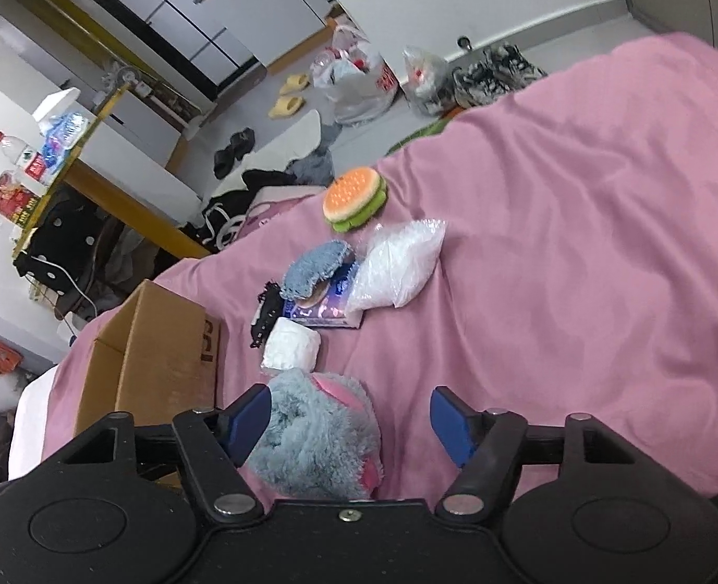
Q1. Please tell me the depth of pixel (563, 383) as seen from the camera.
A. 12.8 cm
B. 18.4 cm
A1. B

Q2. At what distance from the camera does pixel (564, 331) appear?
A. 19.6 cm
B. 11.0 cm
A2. A

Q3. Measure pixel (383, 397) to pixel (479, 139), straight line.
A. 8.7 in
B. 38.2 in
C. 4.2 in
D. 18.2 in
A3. A

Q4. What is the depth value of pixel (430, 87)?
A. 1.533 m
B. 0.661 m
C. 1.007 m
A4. C

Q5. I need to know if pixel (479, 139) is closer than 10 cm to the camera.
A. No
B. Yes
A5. A

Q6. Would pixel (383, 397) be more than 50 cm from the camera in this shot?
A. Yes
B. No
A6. B

